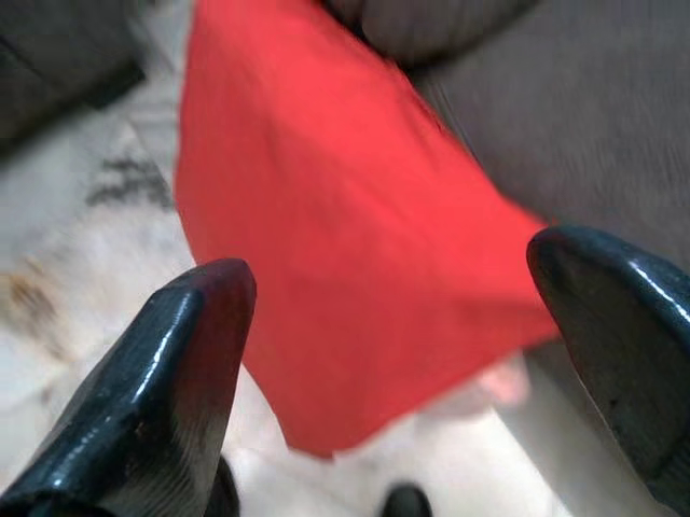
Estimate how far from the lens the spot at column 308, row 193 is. It's 28.1 cm away.
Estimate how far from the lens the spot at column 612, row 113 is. It's 28.1 cm away.
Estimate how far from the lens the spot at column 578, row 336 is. It's 8.8 cm away.
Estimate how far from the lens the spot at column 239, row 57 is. It's 31.1 cm away.
